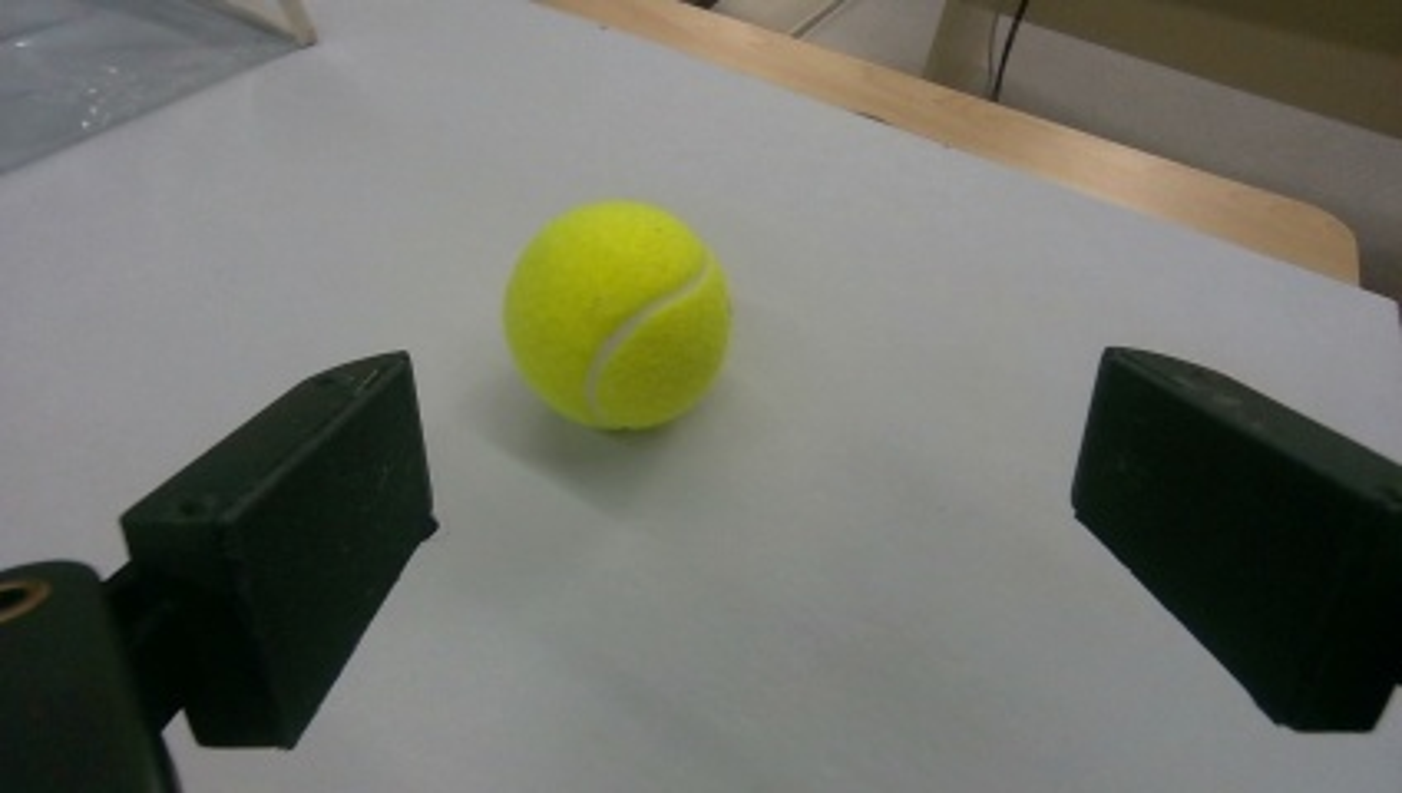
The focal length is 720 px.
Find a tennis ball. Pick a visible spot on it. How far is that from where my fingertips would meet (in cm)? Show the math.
Where the fingertips would meet: pixel (756, 451), depth ≈ 11.2 cm
Tennis ball: pixel (616, 312), depth ≈ 18.6 cm
Ahead = object depth − fingertip depth = 18.6 − 11.2 = 7.4 cm
Right of the fingertips ≈ -3.0 cm
Down from the fingertips ≈ -3.1 cm
Distance = √(ahead² + right² + down²) = √(7.4² + (-3.0)² + (-3.1)²) = 8.6 cm
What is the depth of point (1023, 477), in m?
0.230
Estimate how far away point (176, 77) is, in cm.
33.3
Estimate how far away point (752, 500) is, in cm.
21.8
